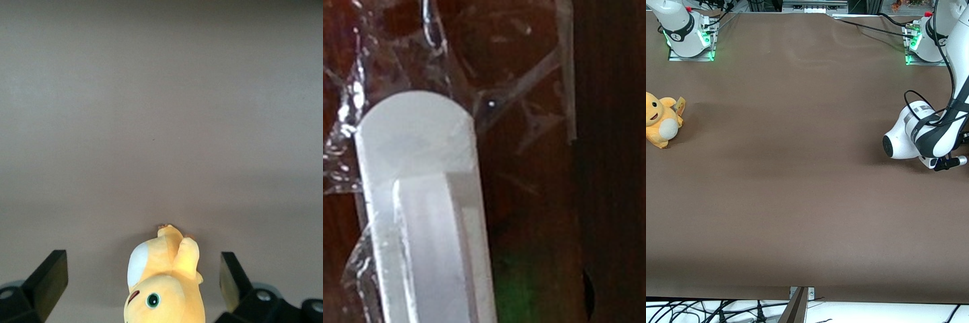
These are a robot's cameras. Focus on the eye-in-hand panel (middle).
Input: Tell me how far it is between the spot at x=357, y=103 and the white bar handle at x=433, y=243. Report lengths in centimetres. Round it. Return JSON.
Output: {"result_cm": 4}
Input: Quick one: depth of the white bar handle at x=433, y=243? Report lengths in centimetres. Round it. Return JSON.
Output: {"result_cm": 14}
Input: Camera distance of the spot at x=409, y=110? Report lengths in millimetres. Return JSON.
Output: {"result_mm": 154}
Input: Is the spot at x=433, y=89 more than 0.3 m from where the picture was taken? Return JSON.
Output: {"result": false}
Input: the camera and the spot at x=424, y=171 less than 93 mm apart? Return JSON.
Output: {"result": false}
